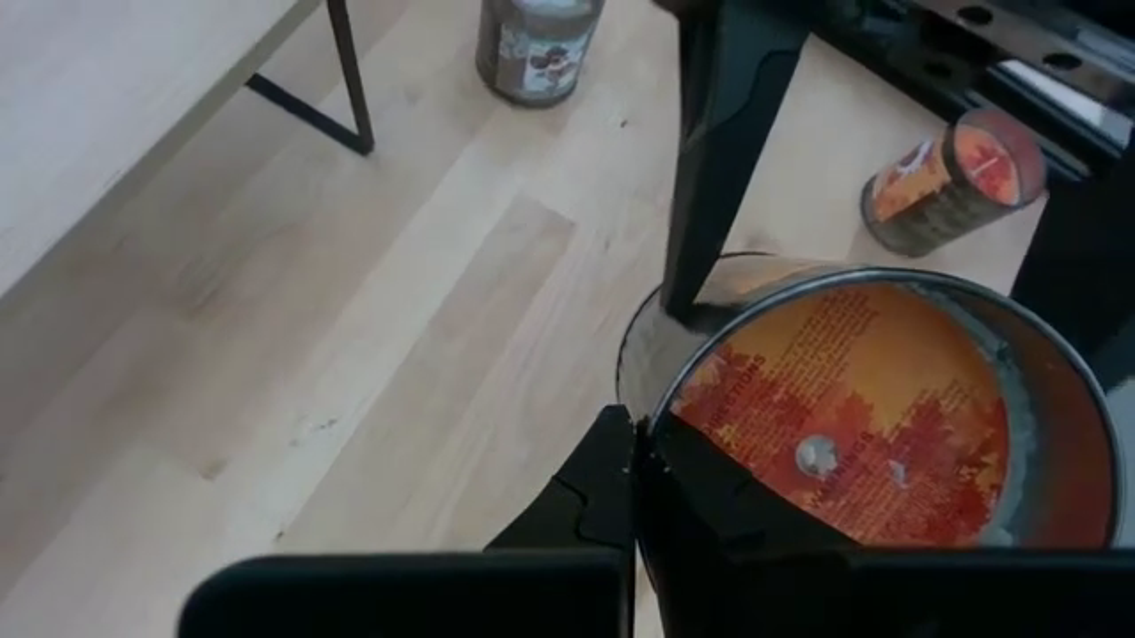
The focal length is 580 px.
Operator: Tell me how far it is between the can at <967, 178> and the orange label at <845, 397>. No need to be exact.
Robot: 0.35 m
Operator: Which of the orange label at <845, 397> and the can at <967, 178> is the camera farther from?
Robot: The can
Operator: open gripper how much for the can at <967, 178>? No need to be exact.
Robot: 0.07 m
